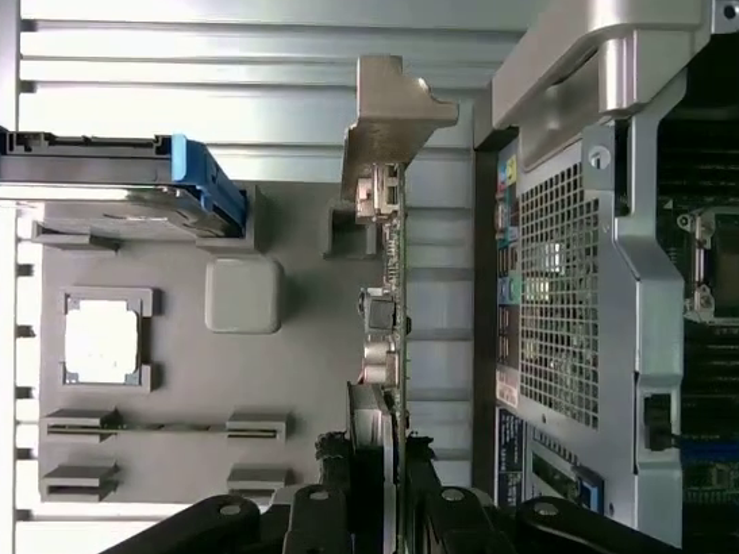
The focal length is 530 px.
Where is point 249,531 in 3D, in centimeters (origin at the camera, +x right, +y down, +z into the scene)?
(-2.2, 4.7, 9.5)

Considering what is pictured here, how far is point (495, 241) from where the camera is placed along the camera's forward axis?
33.9cm

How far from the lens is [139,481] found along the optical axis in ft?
1.075

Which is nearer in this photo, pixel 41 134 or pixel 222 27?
pixel 41 134

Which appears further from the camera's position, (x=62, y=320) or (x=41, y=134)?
(x=62, y=320)

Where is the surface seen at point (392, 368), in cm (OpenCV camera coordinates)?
(0.6, 2.6, 15.2)

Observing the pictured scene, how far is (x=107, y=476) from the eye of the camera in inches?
12.51

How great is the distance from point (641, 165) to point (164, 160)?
0.582 ft

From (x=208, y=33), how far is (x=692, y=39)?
28.1cm

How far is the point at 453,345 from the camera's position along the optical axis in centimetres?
35.1

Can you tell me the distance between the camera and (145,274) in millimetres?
333

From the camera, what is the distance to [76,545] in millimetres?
333

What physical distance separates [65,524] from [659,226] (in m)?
0.433

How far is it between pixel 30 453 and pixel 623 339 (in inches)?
14.14

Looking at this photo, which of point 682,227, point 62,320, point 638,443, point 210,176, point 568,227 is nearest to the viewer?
point 638,443

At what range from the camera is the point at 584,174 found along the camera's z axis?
0.204 meters

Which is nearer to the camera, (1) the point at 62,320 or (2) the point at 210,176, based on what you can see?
(2) the point at 210,176

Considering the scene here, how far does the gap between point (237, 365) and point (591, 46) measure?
256mm

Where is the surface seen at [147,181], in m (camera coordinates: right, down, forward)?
(-0.080, -0.035, 0.190)

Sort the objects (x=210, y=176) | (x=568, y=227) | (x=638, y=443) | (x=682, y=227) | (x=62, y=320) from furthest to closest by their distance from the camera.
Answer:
(x=682, y=227), (x=62, y=320), (x=568, y=227), (x=210, y=176), (x=638, y=443)

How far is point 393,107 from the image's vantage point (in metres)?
0.120

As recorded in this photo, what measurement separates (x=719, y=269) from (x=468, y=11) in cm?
23.3

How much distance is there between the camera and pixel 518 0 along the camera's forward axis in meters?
0.361
